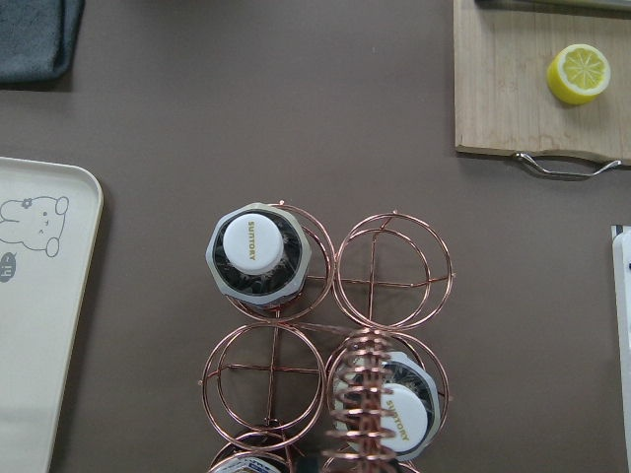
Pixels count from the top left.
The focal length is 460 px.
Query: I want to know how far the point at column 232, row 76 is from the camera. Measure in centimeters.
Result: 48.4 cm
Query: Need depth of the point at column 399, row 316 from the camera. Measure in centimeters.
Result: 44.9 cm
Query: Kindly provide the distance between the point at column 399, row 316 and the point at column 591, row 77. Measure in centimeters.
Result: 32.1 cm
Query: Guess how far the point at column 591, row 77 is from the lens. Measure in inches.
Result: 18.8 in
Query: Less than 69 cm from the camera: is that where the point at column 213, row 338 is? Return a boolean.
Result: true
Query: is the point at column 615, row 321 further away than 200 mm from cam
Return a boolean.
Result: true
